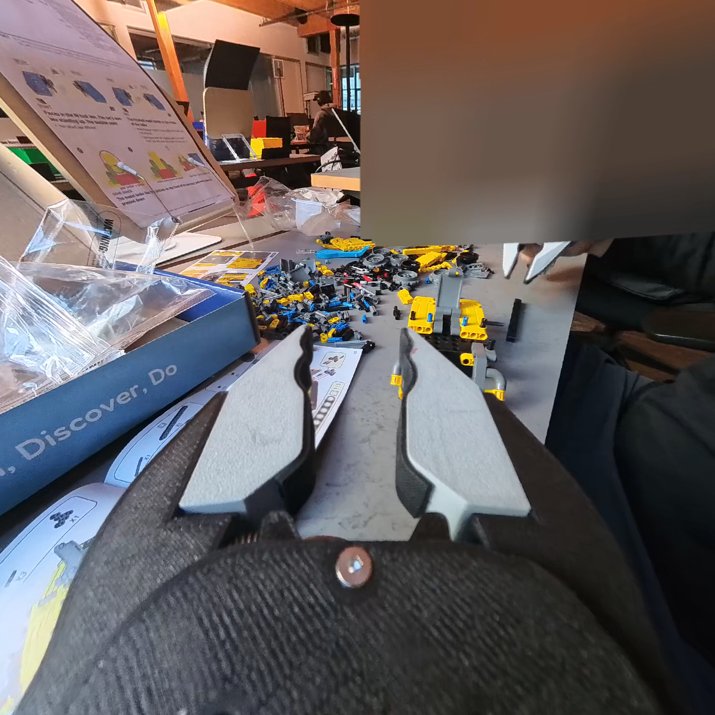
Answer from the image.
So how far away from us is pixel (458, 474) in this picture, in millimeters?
About 69 millimeters
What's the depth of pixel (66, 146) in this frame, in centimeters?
About 36.1 centimeters
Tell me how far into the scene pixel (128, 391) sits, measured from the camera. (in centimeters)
About 20.5 centimeters
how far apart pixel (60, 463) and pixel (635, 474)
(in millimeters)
About 437 millimeters
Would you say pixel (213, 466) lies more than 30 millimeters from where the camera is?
Yep
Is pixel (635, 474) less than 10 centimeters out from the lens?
Nope
